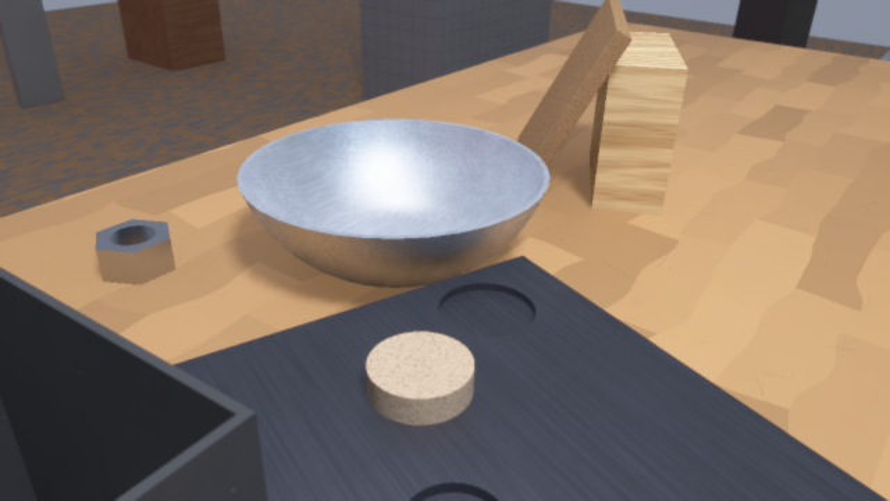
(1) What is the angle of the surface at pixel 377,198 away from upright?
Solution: 52 deg
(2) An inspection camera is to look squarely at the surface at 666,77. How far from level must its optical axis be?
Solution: 0 deg
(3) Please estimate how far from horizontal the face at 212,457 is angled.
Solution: 90 deg
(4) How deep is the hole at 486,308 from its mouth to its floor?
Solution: 4mm
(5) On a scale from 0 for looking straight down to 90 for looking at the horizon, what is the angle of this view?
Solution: 61 deg
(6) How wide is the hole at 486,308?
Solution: 43mm
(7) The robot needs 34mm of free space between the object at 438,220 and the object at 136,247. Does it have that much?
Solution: Yes
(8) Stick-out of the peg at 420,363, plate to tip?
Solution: 12mm
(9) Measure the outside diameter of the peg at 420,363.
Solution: 40mm
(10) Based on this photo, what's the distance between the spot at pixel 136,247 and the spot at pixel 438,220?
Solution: 181mm
